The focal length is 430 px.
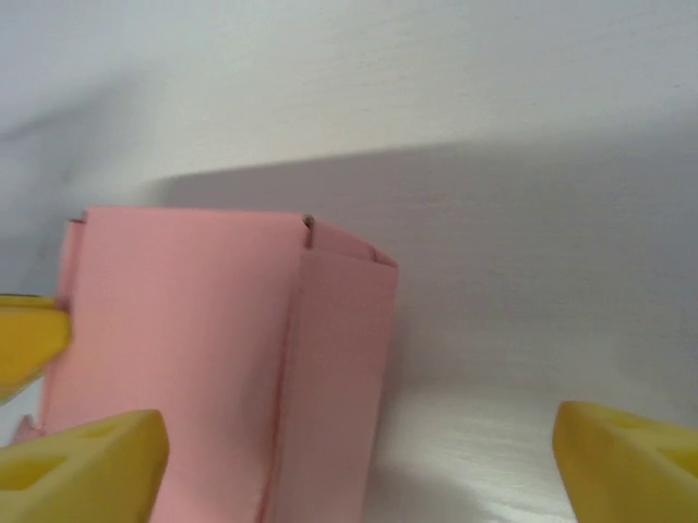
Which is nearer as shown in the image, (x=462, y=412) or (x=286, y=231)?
(x=286, y=231)

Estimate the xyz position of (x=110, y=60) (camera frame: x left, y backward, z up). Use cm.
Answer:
(14.7, -25.8, 12.2)

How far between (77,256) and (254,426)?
0.117 metres

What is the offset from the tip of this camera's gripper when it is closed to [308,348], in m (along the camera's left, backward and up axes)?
(0.012, -0.011, 0.014)

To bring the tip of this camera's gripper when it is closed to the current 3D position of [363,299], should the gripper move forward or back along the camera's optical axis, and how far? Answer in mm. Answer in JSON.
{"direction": "forward", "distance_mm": 28}

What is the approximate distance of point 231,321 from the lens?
0.368 feet

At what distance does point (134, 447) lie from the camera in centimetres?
8.3

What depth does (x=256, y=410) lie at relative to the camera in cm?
10.4

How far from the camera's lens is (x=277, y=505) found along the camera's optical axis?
10.1 centimetres

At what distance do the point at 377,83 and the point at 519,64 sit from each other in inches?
2.02

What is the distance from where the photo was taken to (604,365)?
115mm

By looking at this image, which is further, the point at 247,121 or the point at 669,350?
the point at 247,121

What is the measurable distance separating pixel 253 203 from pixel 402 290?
0.080 meters

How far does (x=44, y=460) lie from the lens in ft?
0.236

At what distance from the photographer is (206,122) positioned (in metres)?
0.207

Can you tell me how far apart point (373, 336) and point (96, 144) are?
22.4cm

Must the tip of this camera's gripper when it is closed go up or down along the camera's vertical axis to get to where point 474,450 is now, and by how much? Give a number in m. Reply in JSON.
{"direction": "down", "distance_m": 0.022}

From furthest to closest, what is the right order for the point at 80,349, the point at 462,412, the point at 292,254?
1. the point at 80,349
2. the point at 462,412
3. the point at 292,254

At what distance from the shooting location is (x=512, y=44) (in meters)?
0.139

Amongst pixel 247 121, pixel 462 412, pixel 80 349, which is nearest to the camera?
pixel 462 412

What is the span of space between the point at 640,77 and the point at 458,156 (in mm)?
54

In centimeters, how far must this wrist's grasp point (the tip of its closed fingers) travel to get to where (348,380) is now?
2.5

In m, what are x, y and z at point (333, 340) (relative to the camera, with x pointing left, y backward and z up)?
(0.005, -0.112, -0.021)

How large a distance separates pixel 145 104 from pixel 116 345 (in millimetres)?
151

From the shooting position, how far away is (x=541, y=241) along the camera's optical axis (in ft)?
0.418

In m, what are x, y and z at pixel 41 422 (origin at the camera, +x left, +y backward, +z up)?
(0.118, -0.161, -0.062)
